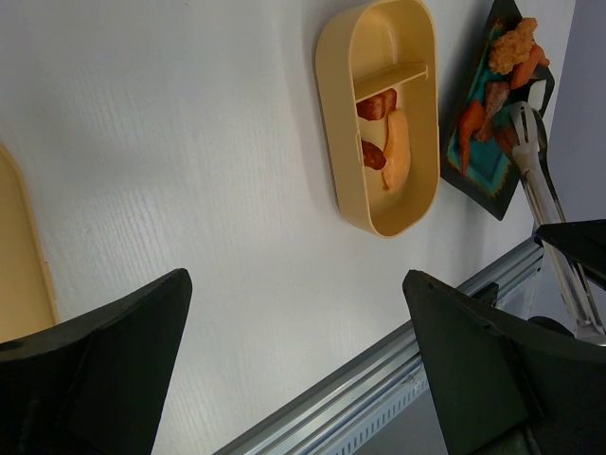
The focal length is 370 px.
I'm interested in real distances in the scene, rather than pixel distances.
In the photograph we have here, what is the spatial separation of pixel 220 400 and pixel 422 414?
1.333 feet

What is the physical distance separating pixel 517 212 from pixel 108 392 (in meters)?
0.67

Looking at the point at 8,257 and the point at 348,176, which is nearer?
the point at 8,257

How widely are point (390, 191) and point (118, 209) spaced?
0.25m

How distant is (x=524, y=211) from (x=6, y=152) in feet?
2.26

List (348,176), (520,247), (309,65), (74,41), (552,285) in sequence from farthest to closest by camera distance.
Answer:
1. (552,285)
2. (520,247)
3. (348,176)
4. (309,65)
5. (74,41)

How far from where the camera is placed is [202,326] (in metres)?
0.28

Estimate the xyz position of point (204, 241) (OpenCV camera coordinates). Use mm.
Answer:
(-72, 7, 265)

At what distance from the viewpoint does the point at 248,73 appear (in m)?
0.25

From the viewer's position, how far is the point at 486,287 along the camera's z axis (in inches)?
23.83

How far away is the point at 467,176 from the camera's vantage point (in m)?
0.44

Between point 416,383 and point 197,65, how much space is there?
0.51m

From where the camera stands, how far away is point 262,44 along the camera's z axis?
25.1 centimetres

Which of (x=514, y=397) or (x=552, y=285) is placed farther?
(x=552, y=285)

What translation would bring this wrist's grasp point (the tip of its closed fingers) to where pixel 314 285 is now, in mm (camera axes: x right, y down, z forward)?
(12, 33, 202)

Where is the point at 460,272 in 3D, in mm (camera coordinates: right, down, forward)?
(228, 61, 538)

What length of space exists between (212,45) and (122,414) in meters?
0.21

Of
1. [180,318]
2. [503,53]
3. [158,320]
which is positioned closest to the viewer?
[158,320]

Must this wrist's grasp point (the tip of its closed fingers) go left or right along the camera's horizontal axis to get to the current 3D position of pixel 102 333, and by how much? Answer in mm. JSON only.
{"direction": "left", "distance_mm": 44}

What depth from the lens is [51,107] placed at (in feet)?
0.62

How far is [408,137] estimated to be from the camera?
1.171 ft

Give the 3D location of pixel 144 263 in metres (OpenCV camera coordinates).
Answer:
(-0.105, 0.021, 0.242)

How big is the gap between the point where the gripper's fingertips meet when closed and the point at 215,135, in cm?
14.2

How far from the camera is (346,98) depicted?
0.872 feet

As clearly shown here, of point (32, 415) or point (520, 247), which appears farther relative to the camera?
point (520, 247)

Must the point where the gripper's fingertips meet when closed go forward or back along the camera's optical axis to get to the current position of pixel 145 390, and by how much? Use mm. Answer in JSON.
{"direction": "back", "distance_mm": 44}

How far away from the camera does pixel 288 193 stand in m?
0.30
